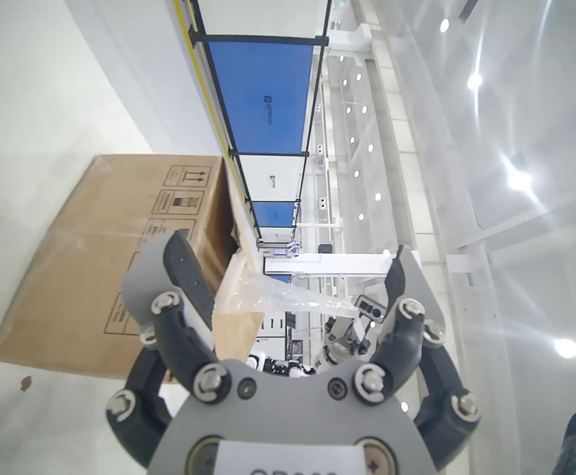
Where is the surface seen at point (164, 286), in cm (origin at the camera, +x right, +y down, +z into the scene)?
(-4.8, 1.8, 7.9)

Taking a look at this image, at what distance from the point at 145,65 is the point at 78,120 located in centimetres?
138.5

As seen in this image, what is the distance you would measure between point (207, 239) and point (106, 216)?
107mm

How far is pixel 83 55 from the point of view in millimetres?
220

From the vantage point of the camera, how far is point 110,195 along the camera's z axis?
0.23 meters

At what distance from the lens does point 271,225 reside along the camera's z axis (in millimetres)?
5667

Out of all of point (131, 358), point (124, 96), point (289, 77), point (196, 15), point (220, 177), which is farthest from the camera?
point (289, 77)

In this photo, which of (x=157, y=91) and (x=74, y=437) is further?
(x=157, y=91)

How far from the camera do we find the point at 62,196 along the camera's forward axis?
21.5cm

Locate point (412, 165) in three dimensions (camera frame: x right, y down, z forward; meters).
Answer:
(4.679, -2.814, 8.301)

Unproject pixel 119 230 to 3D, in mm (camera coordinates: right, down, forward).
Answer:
(-170, -7, 204)

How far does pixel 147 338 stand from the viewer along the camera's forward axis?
0.07 meters

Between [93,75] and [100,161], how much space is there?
0.349 feet

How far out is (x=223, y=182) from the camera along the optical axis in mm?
258

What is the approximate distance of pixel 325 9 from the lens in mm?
1561

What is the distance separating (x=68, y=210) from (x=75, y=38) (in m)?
0.19

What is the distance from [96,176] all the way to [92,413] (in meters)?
0.29

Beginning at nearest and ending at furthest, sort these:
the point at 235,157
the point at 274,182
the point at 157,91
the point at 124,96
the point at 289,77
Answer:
the point at 124,96, the point at 157,91, the point at 289,77, the point at 235,157, the point at 274,182

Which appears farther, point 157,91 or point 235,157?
point 235,157

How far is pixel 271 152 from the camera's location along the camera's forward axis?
3.09 m

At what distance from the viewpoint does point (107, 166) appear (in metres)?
0.25

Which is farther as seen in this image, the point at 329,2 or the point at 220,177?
the point at 329,2

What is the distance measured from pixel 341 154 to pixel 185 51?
920.3 cm
